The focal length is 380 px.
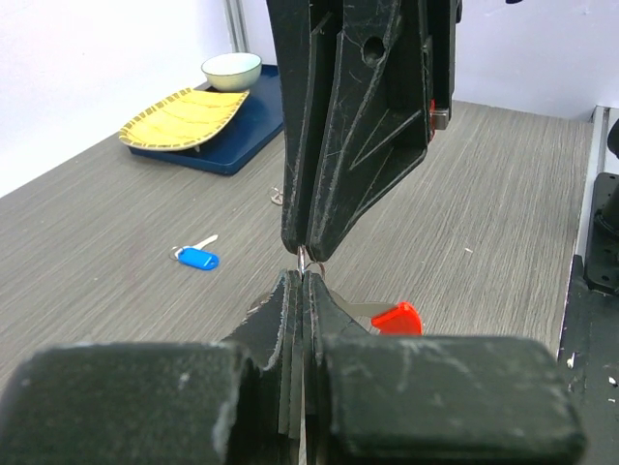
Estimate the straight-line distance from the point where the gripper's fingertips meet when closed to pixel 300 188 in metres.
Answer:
0.04

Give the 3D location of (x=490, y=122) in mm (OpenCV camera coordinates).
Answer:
(286, -177, 597)

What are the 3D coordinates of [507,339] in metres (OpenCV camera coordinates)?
(0.018, 0.010, 0.035)

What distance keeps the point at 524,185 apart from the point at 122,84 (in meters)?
0.68

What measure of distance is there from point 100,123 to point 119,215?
0.27 meters

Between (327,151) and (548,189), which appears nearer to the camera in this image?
(327,151)

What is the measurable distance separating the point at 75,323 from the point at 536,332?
1.413ft

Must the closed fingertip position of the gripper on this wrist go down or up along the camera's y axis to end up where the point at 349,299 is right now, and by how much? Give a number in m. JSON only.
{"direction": "down", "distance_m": 0.045}

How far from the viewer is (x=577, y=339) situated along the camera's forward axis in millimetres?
321

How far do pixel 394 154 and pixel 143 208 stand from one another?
16.08 inches

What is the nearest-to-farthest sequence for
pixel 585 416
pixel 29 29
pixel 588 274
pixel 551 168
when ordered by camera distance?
pixel 585 416
pixel 588 274
pixel 551 168
pixel 29 29

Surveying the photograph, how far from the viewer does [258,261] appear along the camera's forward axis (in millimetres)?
414

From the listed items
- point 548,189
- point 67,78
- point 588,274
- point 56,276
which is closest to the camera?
point 588,274

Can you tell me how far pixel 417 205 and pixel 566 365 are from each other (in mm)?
225

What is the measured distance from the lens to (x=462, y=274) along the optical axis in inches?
15.01

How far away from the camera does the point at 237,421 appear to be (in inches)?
1.46

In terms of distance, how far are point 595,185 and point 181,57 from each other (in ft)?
2.45

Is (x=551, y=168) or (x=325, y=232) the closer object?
(x=325, y=232)

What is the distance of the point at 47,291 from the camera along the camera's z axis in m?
0.40

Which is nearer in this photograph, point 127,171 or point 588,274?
point 588,274

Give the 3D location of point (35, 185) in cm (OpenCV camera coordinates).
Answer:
(-40.6, -7.2, 55.4)

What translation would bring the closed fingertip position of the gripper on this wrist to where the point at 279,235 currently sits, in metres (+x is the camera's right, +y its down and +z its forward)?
(-0.033, -0.017, 0.291)

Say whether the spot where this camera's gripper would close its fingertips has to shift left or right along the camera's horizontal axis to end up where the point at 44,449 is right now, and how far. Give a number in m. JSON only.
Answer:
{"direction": "left", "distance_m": 0.017}

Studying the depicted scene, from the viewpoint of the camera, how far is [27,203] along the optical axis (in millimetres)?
521

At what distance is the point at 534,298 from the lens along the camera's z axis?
35.5cm

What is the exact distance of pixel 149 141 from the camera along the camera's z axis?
58.8 cm

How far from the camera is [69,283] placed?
40.8 cm
